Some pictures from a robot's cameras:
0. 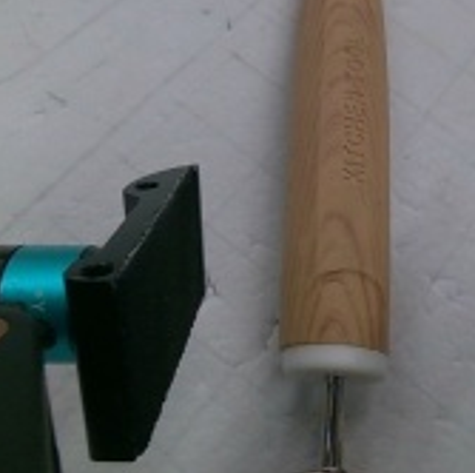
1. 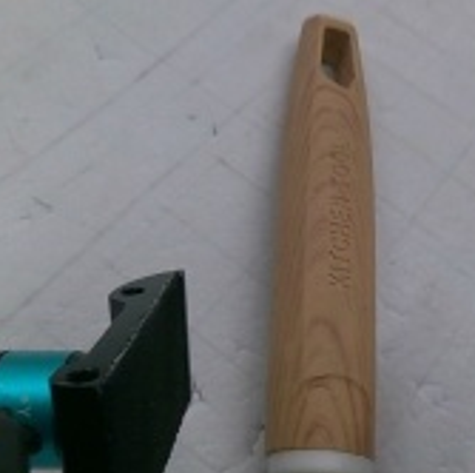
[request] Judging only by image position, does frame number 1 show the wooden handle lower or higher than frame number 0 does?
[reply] lower
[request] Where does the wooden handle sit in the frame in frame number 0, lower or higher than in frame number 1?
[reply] higher
